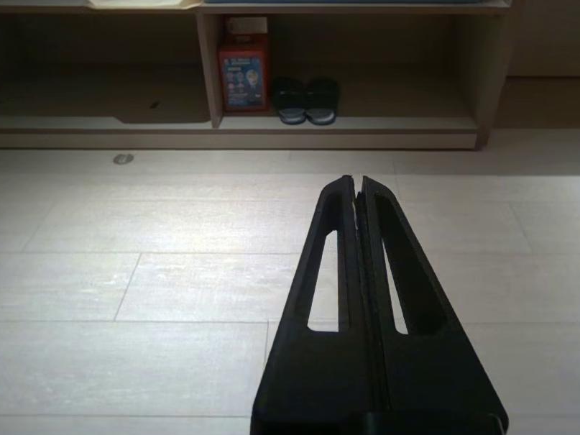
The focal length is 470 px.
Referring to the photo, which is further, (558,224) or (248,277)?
(558,224)

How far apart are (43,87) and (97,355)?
111.7cm

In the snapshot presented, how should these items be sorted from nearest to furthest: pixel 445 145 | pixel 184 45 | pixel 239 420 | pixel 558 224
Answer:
pixel 239 420
pixel 558 224
pixel 445 145
pixel 184 45

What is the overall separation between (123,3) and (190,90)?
451 mm

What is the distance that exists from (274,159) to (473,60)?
689 millimetres

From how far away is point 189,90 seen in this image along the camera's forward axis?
1589 mm

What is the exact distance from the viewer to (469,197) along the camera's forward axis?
123.6 centimetres

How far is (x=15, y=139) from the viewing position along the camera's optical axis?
57.25 inches

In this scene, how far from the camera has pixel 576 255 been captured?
3.480 feet

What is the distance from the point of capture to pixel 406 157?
4.553 feet

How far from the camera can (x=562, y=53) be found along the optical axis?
5.597 ft

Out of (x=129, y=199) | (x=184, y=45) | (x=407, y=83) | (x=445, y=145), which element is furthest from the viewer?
(x=184, y=45)

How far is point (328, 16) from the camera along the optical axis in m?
1.64

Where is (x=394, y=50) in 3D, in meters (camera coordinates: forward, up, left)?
(1.703, 0.620, -0.390)

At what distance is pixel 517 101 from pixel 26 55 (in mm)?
1811

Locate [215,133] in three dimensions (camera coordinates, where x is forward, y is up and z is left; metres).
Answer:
(1.406, 0.253, 0.220)

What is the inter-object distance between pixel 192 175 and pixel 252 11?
0.47 meters

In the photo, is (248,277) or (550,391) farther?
(248,277)

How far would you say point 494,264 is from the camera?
1047mm

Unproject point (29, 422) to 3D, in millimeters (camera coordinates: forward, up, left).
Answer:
(817, -349, 442)

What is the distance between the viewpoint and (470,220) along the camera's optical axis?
1166 millimetres

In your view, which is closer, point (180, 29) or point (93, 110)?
point (93, 110)

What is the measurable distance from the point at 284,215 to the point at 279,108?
40.3 cm
